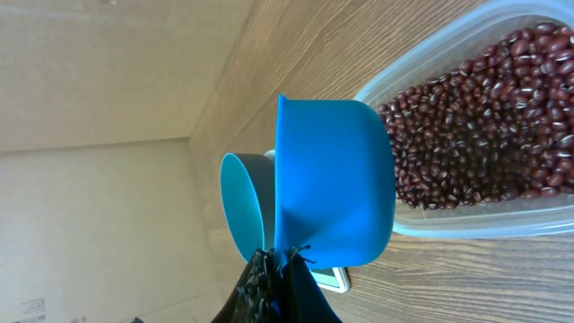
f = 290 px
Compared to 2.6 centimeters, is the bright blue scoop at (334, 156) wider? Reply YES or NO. YES
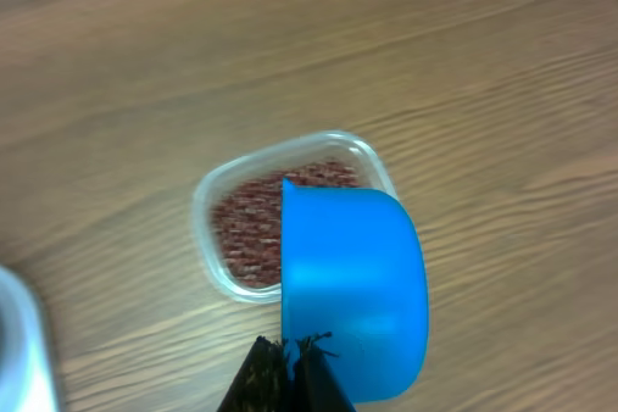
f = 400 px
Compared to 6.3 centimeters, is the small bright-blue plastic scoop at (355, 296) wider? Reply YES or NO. NO
